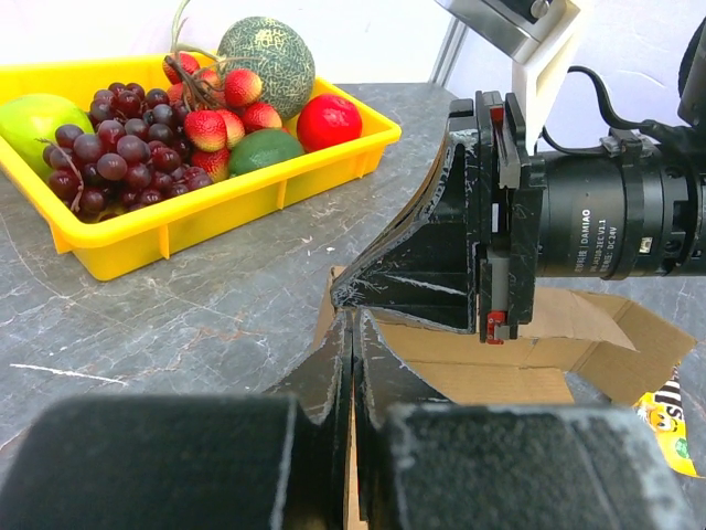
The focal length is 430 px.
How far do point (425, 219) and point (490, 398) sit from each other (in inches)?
8.16

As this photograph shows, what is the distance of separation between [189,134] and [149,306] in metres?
0.165

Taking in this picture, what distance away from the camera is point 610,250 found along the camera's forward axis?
0.562 ft

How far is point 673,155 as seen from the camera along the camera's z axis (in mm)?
166

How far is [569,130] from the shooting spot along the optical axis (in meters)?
0.738

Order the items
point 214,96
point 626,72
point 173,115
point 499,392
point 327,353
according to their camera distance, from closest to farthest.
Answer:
point 327,353 → point 499,392 → point 173,115 → point 214,96 → point 626,72

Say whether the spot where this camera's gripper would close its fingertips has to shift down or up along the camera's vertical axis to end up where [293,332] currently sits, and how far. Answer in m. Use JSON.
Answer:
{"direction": "down", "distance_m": 0.033}

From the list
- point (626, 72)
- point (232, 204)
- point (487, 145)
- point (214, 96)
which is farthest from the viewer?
point (626, 72)

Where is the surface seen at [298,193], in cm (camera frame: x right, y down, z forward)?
(-6.3, -7.4, 44.5)

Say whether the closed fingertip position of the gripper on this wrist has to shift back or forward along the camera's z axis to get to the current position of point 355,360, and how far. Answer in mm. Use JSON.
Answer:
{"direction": "back", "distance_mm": 46}

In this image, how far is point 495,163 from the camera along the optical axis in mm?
168

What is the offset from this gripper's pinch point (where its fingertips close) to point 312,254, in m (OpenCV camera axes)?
(-0.042, -0.030, 0.260)

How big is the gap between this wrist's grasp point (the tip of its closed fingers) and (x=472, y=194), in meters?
0.071

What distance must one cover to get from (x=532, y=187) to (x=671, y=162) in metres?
0.061

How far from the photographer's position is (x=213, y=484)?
0.031 metres

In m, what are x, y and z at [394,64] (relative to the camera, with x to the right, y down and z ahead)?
(0.065, -0.383, 0.819)

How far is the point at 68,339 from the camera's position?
286 millimetres

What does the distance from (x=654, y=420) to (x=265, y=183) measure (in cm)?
37.5

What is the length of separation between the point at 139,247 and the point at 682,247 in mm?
330

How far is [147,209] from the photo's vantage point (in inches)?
11.95

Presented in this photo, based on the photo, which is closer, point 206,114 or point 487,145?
point 487,145

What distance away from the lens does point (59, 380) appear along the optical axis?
0.266 metres

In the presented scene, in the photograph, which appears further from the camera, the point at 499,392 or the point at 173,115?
the point at 173,115

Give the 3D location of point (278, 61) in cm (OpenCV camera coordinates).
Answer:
(-8.9, -22.5, 47.2)

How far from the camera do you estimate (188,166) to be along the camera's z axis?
41.3 cm

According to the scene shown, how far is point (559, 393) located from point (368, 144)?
30.5cm

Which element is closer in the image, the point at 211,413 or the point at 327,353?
the point at 211,413
